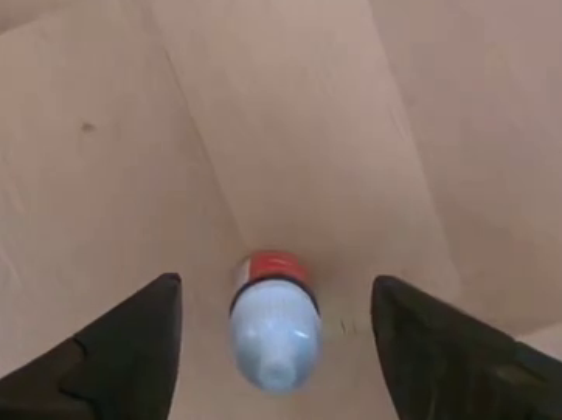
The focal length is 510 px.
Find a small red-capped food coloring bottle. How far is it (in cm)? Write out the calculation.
Pixel: (275, 324)
Edges: (230, 322), (320, 322)
Span in pixels = 320 - 230 = 90 px
Real span ≈ 1.7 cm
Depth = focal length * real span / span in pixels = 510 * 1.7 / 90 = 9.6 cm
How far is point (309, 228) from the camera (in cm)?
12.2
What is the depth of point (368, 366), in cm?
12.7
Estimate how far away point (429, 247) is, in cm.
12.1
